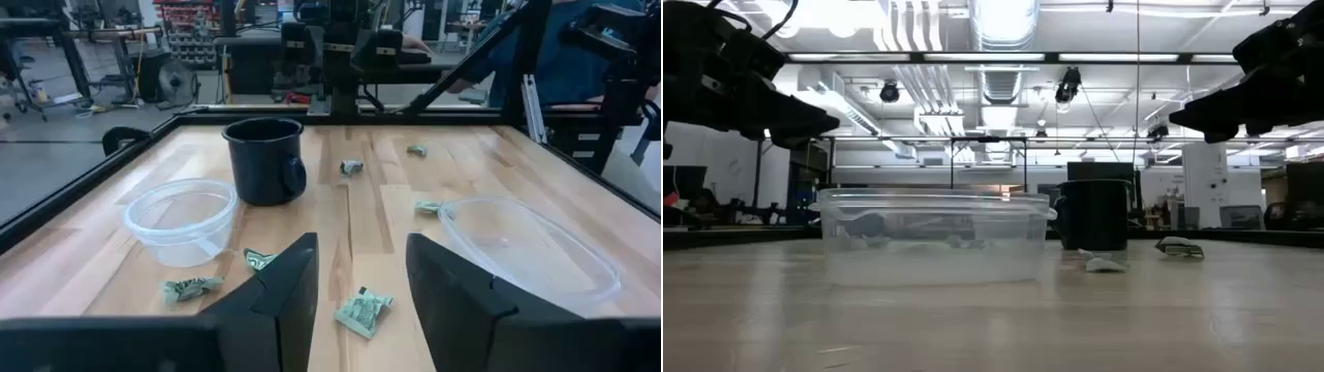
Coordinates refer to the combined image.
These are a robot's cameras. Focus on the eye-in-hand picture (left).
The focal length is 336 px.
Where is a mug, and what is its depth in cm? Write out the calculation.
Position in the image: (264, 158)
Edges: (231, 163), (300, 159)
Apparent size = sqrt((300 - 231)**2 + (163 - 159)**2) = 69 px
Actual size ~ 8.2 cm
Distance = focal length * actual size / apparent size = 336 * 8.2 / 69 = 39.9 cm
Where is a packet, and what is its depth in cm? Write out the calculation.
Position in the image: (364, 309)
Edges: (347, 299), (377, 317)
Apparent size = sqrt((377 - 347)**2 + (317 - 299)**2) = 35 px
Actual size ~ 2.6 cm
Distance = focal length * actual size / apparent size = 336 * 2.6 / 35 = 25.0 cm
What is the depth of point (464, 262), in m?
0.084
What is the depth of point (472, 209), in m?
0.371
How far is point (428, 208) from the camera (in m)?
0.387
